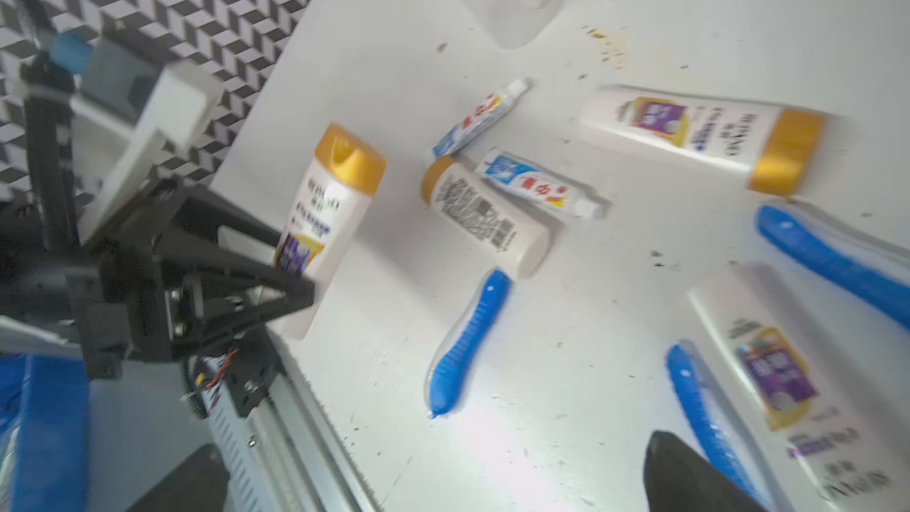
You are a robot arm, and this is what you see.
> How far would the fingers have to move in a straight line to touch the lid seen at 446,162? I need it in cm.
Approximately 26.4 centimetres
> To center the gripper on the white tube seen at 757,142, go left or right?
Right
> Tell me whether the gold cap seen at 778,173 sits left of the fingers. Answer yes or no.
No
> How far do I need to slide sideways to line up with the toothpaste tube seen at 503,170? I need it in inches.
Right: 2.7 inches
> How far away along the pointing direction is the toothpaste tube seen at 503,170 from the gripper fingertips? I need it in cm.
Approximately 23.3 centimetres
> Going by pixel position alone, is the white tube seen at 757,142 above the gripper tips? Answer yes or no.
Yes
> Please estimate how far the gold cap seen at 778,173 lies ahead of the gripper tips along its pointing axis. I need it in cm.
Approximately 13.1 centimetres
